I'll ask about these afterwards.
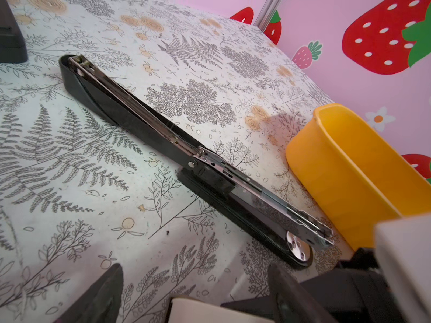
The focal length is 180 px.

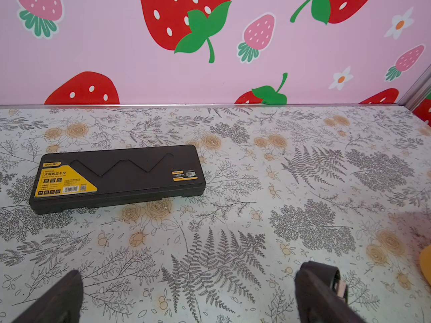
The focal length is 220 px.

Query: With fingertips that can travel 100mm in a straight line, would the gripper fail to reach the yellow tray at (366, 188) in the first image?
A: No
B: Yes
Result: B
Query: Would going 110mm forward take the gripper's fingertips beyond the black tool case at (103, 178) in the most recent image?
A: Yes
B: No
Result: B
